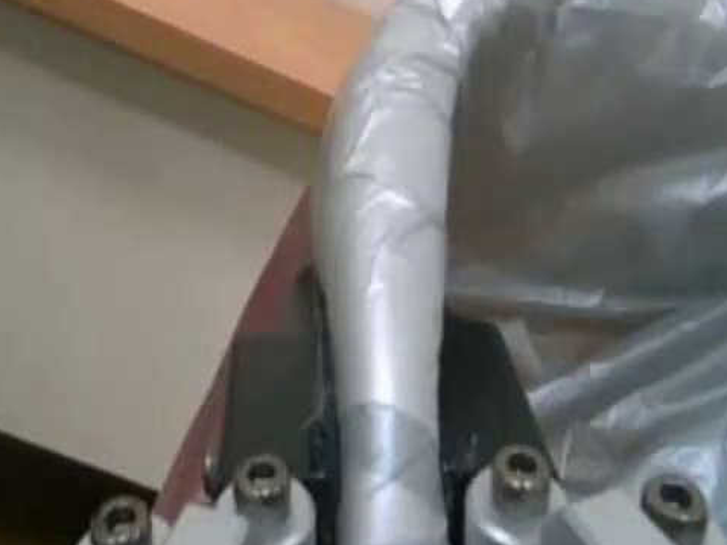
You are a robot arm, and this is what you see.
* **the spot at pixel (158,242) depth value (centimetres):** 33.0
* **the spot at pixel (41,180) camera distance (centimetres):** 31.7
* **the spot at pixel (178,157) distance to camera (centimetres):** 32.0
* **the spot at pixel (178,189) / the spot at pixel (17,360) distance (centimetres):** 10.2
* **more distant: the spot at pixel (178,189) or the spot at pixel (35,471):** spot at pixel (35,471)
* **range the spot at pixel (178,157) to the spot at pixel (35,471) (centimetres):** 43.8
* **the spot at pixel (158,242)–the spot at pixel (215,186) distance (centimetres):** 3.3
